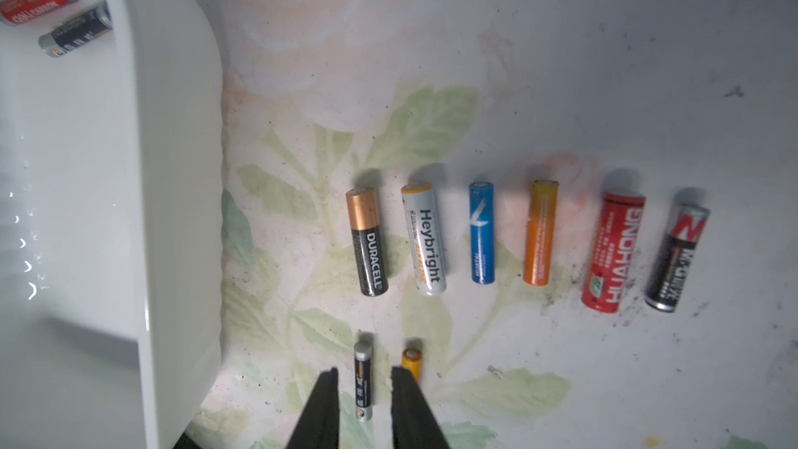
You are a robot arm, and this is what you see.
The red battery at pixel (624, 206): lateral and vertical shift needed to align the TCP? No need to be exact. Tell me briefly.

10 cm right and 3 cm up, roughly.

Could you tell me how far to the left or right the small orange battery at pixel (541, 216) is from the fingers? No need to be exact. Tell me briefly.

8 cm right, roughly.

Side of the dark blue battery at pixel (481, 190) with respect to the end effector: left or right? Tell me briefly.

Confirmed: right.

